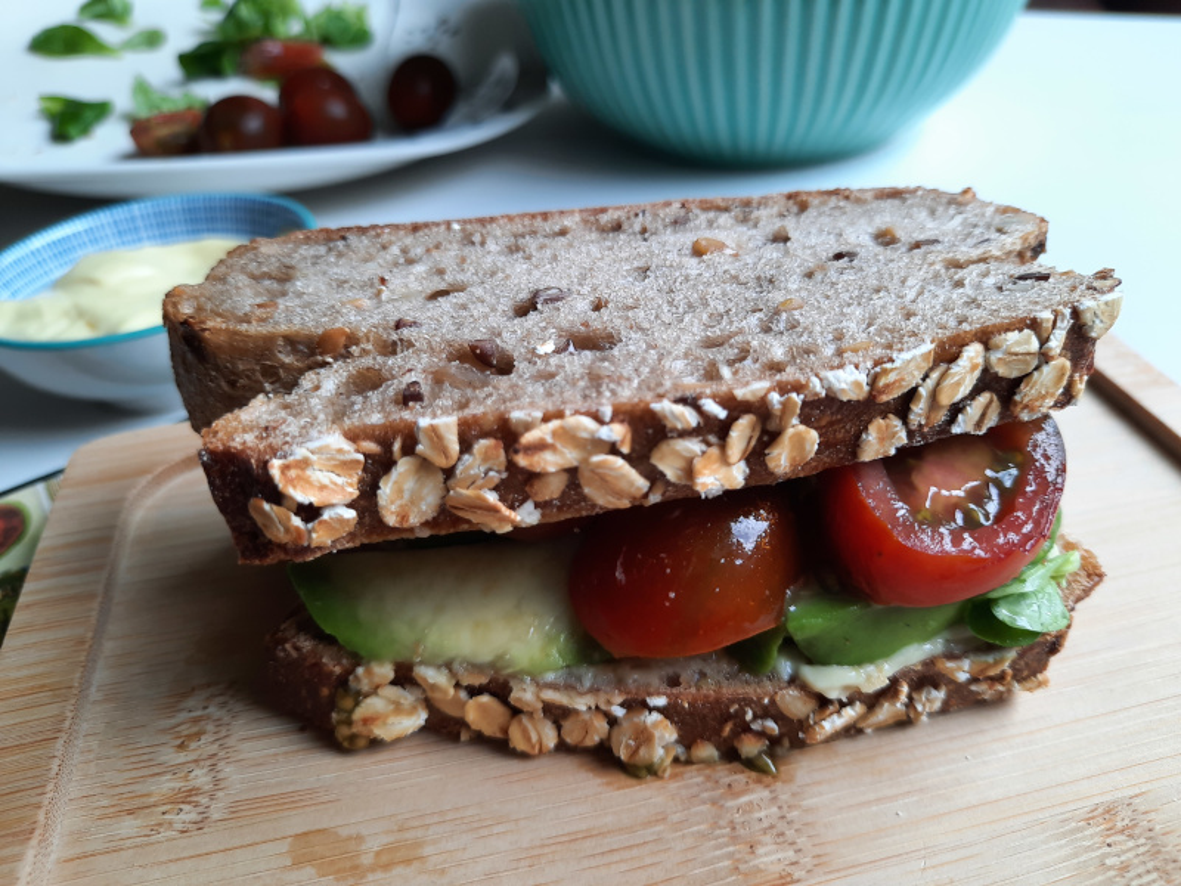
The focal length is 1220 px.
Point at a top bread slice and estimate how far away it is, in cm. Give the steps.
Location: (642, 361)
Edge pixels: (207, 434), (1115, 279)
Size in the image = √((1115 − 207)² + (434 − 279)²) = 921 px
True size ≈ 12.0 cm
Depth = focal length × true size ÷ size in the image = 1220 × 12.0 ÷ 921 = 15.9 cm
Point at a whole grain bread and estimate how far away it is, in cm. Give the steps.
Location: (577, 284)
Edge pixels: (170, 325), (1044, 237)
Size in the image = √((1044 − 170)² + (325 − 237)²) = 878 px
True size ≈ 13.3 cm
Depth = focal length × true size ÷ size in the image = 1220 × 13.3 ÷ 878 = 18.5 cm
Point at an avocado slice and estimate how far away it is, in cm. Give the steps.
Location: (450, 606)
Edge pixels: (300, 594), (577, 620)
Size in the image = √((577 − 300)² + (620 − 594)²) = 278 px
True size ≈ 3.8 cm
Depth = focal length × true size ÷ size in the image = 1220 × 3.8 ÷ 278 = 16.7 cm
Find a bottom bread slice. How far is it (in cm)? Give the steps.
Location: (635, 699)
Edge pixels: (281, 705), (1042, 681)
Size in the image = √((1042 − 281)² + (705 − 681)²) = 761 px
True size ≈ 10.5 cm
Depth = focal length × true size ÷ size in the image = 1220 × 10.5 ÷ 761 = 16.8 cm
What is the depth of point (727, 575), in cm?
16.0
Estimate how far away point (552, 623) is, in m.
0.167
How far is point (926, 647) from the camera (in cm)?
17.1
